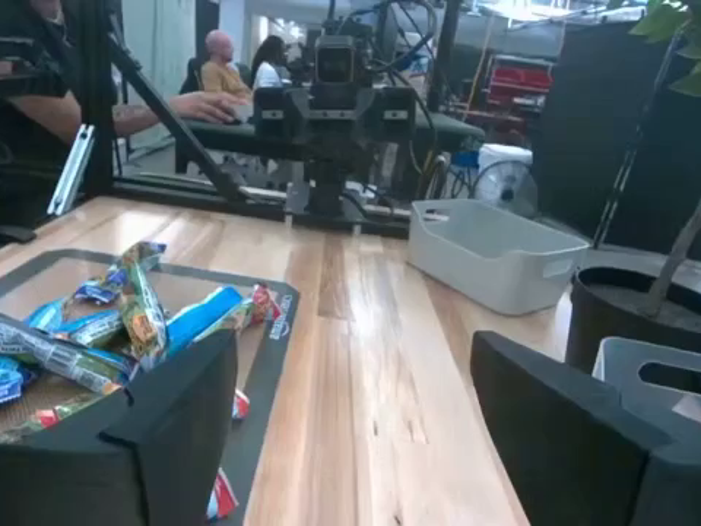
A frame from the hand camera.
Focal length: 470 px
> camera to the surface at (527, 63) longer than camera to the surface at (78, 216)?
yes
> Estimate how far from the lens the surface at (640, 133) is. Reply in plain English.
Roughly 350.0 cm from the viewpoint.
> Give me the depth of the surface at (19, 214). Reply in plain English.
I'd say 66.2 cm.
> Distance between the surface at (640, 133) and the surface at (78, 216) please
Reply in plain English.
roughly 384.1 cm
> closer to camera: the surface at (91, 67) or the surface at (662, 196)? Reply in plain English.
That's the surface at (91, 67).
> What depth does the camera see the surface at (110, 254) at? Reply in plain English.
I'd say 54.0 cm.
